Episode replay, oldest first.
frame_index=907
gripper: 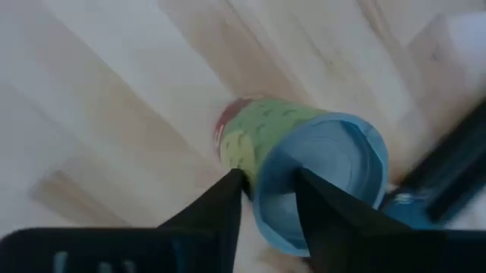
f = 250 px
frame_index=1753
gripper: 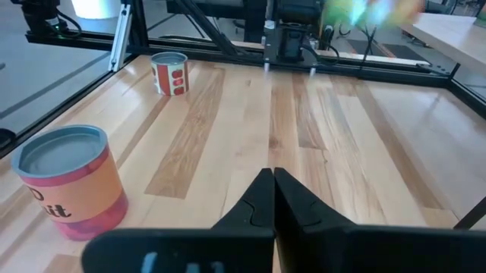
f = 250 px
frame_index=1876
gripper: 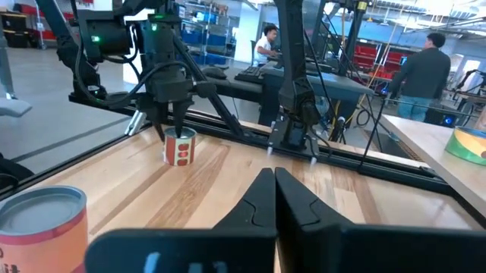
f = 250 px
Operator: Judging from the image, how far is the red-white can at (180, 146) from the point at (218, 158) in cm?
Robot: 10.2 cm
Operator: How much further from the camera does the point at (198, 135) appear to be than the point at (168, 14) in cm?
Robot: 21.7 cm
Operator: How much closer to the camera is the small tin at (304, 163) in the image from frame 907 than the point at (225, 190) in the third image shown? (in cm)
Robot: 32.5 cm
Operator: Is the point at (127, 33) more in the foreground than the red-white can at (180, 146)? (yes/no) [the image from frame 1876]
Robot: yes
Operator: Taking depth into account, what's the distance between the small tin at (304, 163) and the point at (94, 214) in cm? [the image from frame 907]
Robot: 14.1 cm
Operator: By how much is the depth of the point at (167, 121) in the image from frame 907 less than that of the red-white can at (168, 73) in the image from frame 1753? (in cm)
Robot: 26.2 cm
